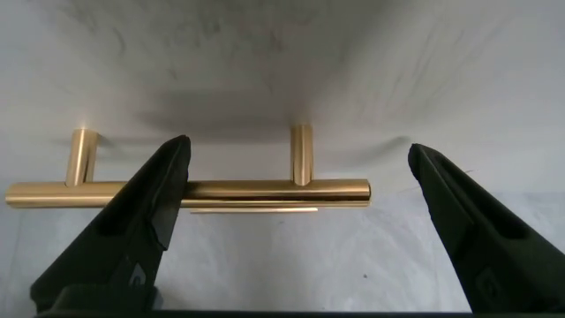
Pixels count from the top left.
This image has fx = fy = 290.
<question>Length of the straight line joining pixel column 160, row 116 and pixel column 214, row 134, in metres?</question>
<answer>~0.030 metres</answer>
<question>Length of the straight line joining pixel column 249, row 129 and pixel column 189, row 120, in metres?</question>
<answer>~0.029 metres</answer>
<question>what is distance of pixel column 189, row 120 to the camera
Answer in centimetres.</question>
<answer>~13.3 centimetres</answer>
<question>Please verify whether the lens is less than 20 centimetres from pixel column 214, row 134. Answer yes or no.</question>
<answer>yes</answer>
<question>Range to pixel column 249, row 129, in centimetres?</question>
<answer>~14.4 centimetres</answer>
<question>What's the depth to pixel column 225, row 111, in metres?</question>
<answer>~0.125 metres</answer>
